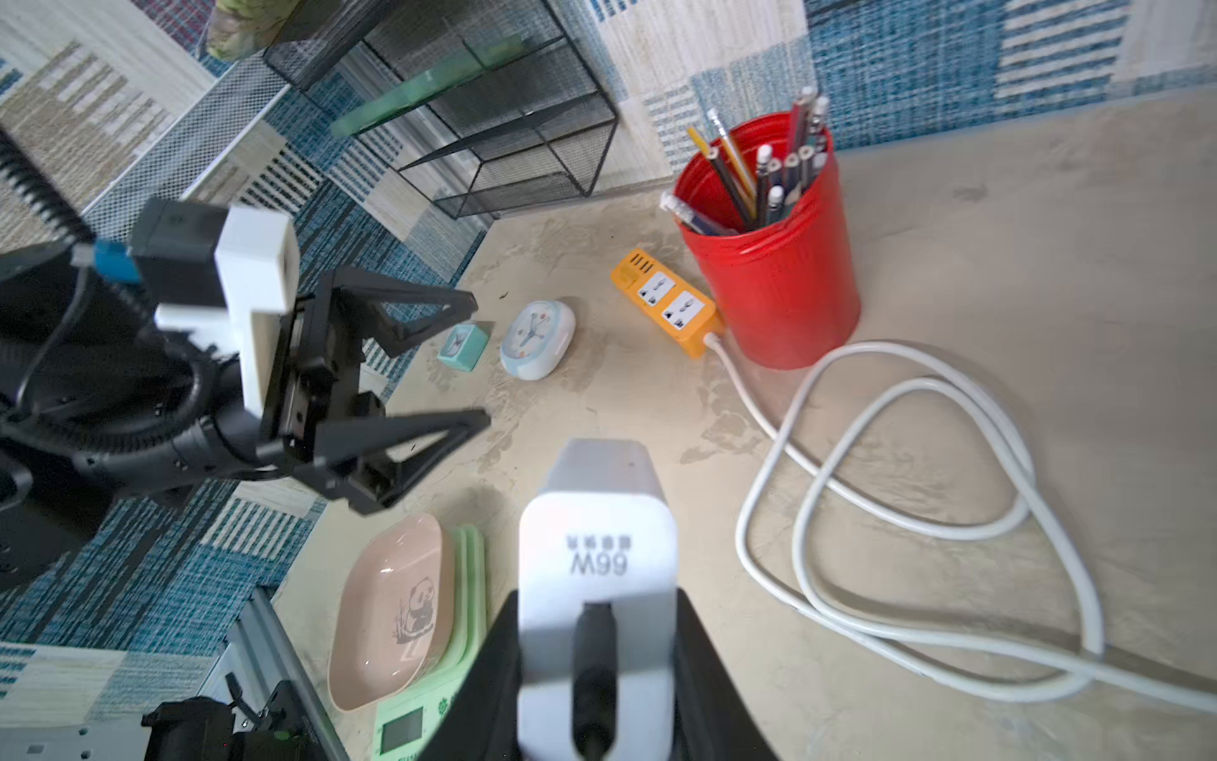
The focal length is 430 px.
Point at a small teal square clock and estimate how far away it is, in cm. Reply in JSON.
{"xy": [463, 347], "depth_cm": 63.1}
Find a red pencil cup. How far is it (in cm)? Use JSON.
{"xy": [779, 273], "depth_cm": 28.5}
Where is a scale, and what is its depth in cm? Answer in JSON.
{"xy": [412, 711], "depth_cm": 38.9}
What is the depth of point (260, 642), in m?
0.606
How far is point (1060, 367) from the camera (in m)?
0.273
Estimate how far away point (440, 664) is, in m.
0.375
